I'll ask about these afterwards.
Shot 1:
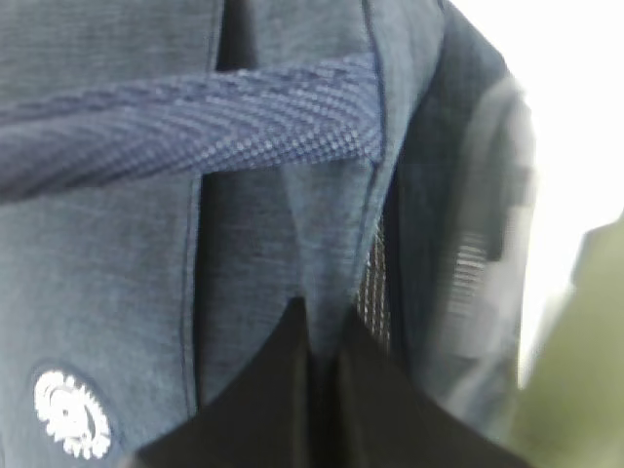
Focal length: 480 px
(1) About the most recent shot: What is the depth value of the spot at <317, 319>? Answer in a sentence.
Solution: The camera sees the spot at <317, 319> at a depth of 10.4 centimetres.
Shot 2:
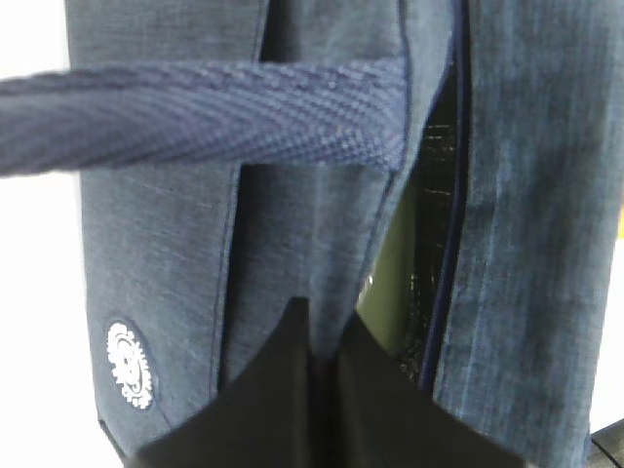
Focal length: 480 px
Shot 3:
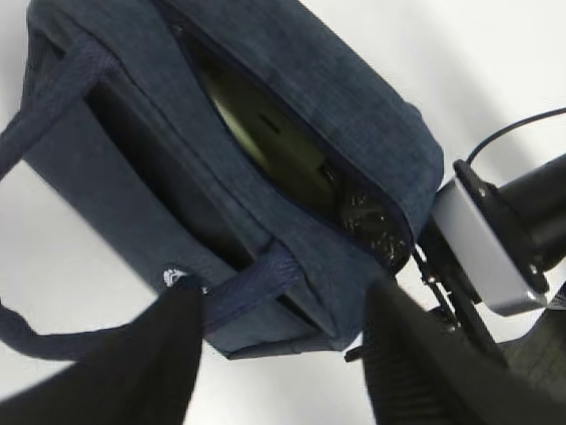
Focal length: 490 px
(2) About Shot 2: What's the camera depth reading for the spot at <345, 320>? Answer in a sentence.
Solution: From the look of it, the spot at <345, 320> is 10.3 centimetres from the camera.
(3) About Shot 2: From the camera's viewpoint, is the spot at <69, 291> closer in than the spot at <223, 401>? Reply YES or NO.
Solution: NO
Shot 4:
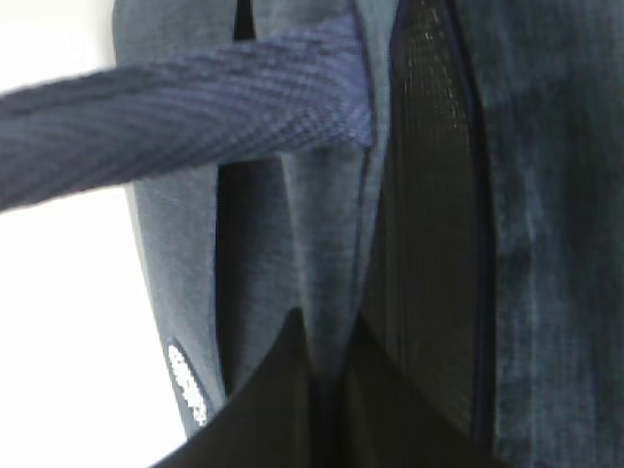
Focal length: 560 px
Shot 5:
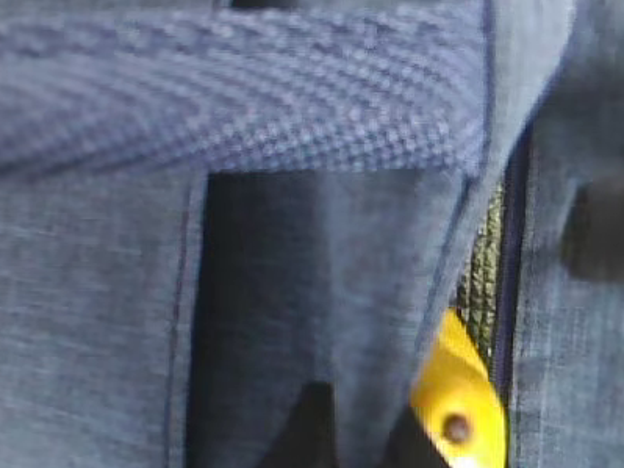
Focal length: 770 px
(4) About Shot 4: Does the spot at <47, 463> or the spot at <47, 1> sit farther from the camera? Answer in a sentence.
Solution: Between the spot at <47, 463> and the spot at <47, 1>, the one lying at greater depth is the spot at <47, 463>.
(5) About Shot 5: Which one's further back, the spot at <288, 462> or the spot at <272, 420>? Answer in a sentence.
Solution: Between the spot at <288, 462> and the spot at <272, 420>, the more distant from the lens is the spot at <272, 420>.
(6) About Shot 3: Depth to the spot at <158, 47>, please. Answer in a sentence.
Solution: The depth of the spot at <158, 47> is 19.7 centimetres.
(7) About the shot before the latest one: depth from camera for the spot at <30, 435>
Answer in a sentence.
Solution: The picture puts the spot at <30, 435> at a depth of 31.8 centimetres.
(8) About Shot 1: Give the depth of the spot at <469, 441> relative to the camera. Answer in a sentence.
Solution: Looking through the camera, the spot at <469, 441> is about 6.3 centimetres away.
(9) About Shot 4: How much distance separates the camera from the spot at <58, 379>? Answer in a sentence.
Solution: The scene depth at the spot at <58, 379> is 31.6 centimetres.
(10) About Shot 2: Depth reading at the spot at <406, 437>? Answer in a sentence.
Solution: The spot at <406, 437> appears at a camera distance of 6.3 centimetres.
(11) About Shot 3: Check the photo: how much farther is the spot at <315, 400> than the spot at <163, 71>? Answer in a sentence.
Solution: Measured from the camera, the spot at <315, 400> sits behind the spot at <163, 71> by 23.3 centimetres.
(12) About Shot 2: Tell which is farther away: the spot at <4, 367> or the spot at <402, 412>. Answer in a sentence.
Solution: Of the spot at <4, 367> and the spot at <402, 412>, the one with the larger depth is the spot at <4, 367>.
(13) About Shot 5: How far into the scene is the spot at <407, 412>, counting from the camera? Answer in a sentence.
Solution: The z-distance from the camera to the spot at <407, 412> is 10.6 centimetres.
